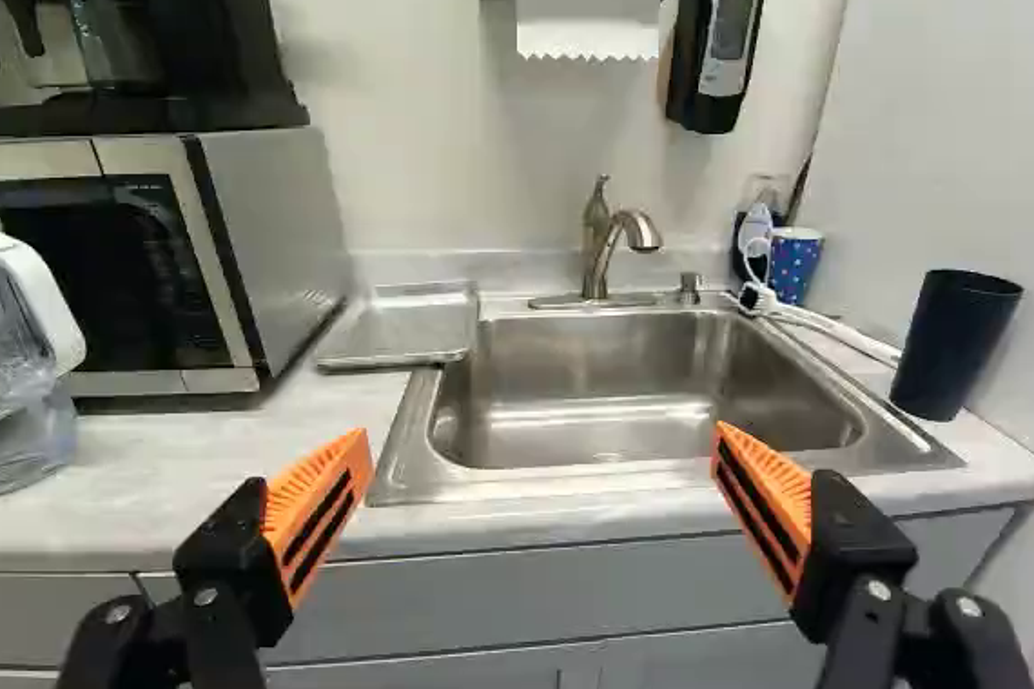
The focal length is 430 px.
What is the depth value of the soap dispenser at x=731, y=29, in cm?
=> About 69.5 cm from the camera.
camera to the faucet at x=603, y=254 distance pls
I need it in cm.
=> The faucet at x=603, y=254 sits about 78.2 cm away.
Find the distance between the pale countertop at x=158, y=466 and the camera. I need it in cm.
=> About 45.9 cm from the camera.
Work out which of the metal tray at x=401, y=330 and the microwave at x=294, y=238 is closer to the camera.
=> Pretty sure it's the microwave.
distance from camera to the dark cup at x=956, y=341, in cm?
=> Looks like 47.8 cm.
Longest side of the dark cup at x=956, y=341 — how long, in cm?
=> About 18.6 cm, I think.
